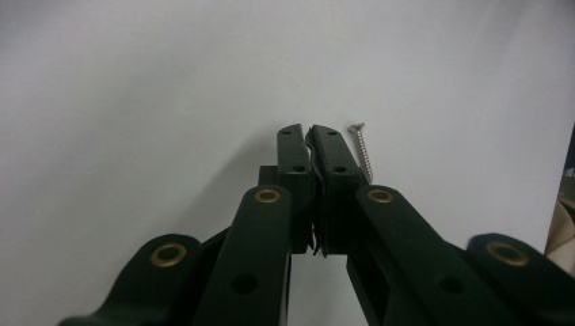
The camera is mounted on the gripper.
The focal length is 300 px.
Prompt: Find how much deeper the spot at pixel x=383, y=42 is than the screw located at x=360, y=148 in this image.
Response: roughly 2.0 cm

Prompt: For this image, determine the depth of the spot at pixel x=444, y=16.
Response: roughly 16.1 cm

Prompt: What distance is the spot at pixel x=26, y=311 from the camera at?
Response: roughly 8.3 cm

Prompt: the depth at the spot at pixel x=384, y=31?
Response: roughly 14.7 cm

